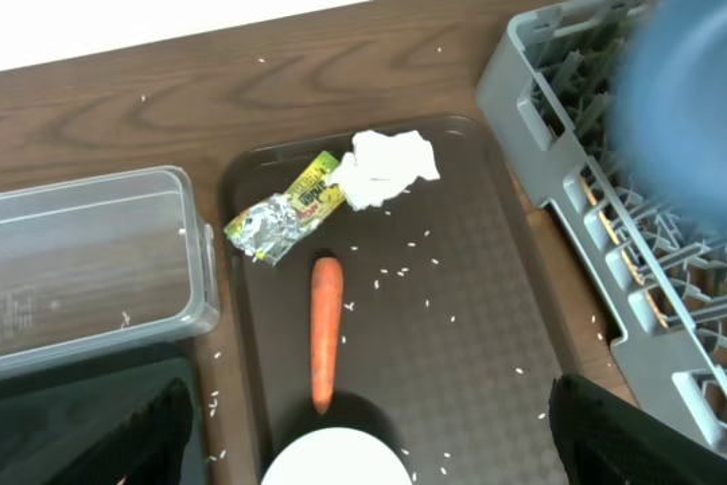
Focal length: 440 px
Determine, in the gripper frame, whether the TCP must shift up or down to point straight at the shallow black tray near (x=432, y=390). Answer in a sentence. In the gripper's own frame, pointing straight at the shallow black tray near (x=432, y=390) requires the gripper to move down.
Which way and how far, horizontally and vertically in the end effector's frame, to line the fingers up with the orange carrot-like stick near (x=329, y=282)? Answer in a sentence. It's 3.9 cm to the left and 13.4 cm down.
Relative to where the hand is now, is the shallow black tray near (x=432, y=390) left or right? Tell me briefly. Going by the photo, right.
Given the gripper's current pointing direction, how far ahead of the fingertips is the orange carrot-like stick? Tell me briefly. Roughly 27.0 cm.
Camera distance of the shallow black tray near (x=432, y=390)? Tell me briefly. 39.7 cm from the camera.
